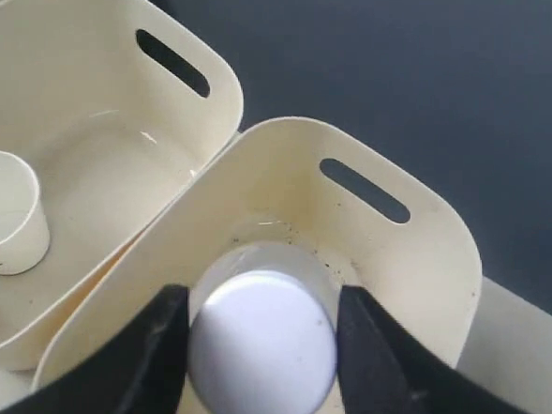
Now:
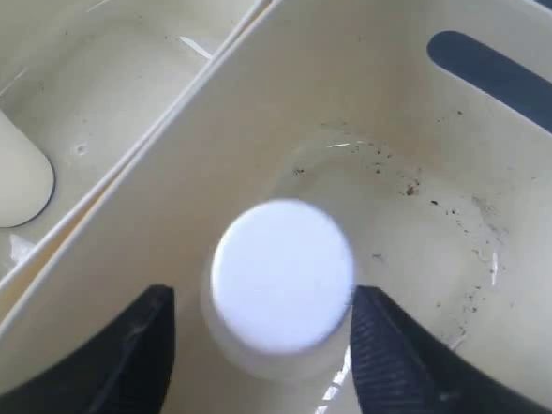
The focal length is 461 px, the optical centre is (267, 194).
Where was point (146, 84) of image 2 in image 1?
[126, 174]
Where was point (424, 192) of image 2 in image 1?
[320, 258]
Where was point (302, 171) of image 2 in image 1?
[237, 240]
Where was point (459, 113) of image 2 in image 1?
[338, 204]
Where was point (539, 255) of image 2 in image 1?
[389, 298]
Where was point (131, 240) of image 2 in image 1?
[141, 269]
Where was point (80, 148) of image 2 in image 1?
[71, 217]
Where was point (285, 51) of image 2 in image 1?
[239, 162]
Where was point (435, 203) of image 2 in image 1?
[327, 265]
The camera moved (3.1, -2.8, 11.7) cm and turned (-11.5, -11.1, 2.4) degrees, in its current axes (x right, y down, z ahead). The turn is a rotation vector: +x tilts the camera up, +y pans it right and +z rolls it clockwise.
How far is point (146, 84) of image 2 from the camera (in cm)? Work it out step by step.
Same point in image 1: (126, 174)
Lens distortion: small
Without the rotation = (126, 174) rotated by (11.5, 11.1, -2.4) degrees = (214, 86)
Disparity in x = 214 - 146 = 68 px
Pixels from centre = 214 - 267 = -53 px
Depth = (focal length * move right - pixels from centre * move ahead) / disparity = (461 * 3.1 - (-53) * 11.7) / 68 = (1429.1 - (-620.1)) / 68 = 2049.2 / 68 = 30.1 cm
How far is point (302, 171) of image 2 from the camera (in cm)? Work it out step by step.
Same point in image 1: (237, 240)
Lens distortion: small
Without the rotation = (237, 240) rotated by (11.5, 11.1, -2.4) degrees = (327, 146)
Disparity in x = 327 - 302 = 25 px
Pixels from centre = 327 - 267 = 60 px
Depth = (focal length * move right - pixels from centre * move ahead) / disparity = (461 * 3.1 - 60 * 11.7) / 25 = (1429.1 - 702) / 25 = 727.1 / 25 = 29.1 cm
